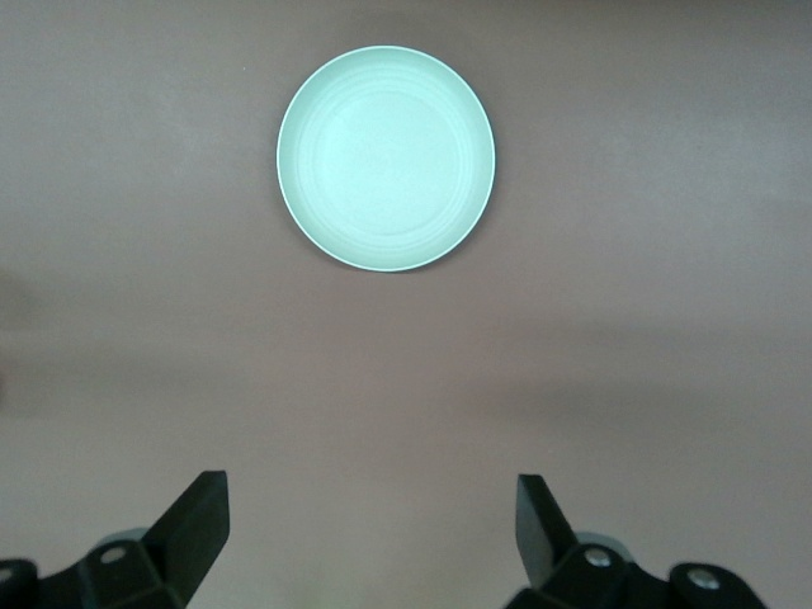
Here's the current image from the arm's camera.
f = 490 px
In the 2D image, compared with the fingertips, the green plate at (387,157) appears higher.
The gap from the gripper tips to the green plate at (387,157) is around 0.427 m.
